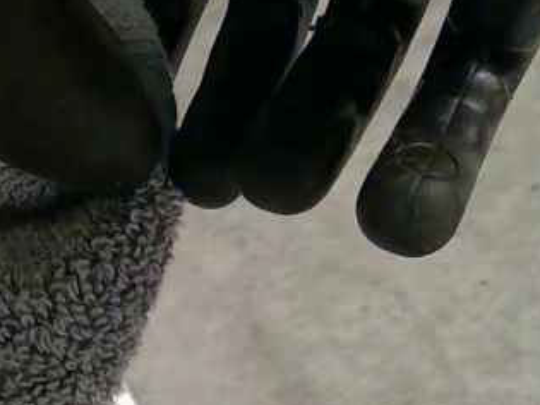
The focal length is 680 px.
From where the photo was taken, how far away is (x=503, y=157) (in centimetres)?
62.3

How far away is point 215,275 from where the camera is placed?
0.69m

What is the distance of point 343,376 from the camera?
2.153 feet

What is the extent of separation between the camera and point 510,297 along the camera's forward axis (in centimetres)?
62.2

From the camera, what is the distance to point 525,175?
0.62 m

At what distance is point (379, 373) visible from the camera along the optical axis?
2.128 ft

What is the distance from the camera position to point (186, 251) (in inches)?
27.30

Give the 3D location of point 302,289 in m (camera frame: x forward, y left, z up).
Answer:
(0.665, -0.031, -0.085)

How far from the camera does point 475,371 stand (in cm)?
62.9

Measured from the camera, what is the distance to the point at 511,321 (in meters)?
0.62
